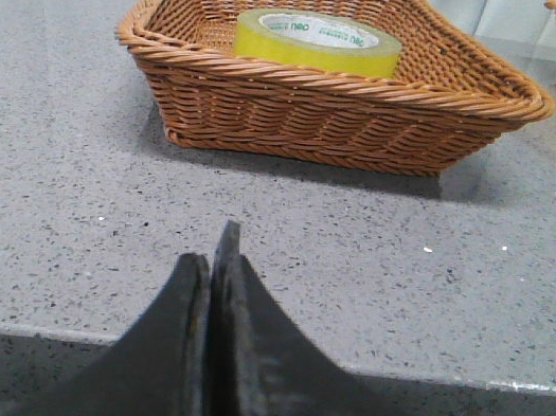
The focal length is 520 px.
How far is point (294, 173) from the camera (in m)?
0.306
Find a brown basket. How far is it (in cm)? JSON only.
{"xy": [451, 98], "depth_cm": 26.1}
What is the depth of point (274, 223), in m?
0.257
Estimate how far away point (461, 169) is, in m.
0.342
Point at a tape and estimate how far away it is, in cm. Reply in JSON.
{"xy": [338, 37], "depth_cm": 38.4}
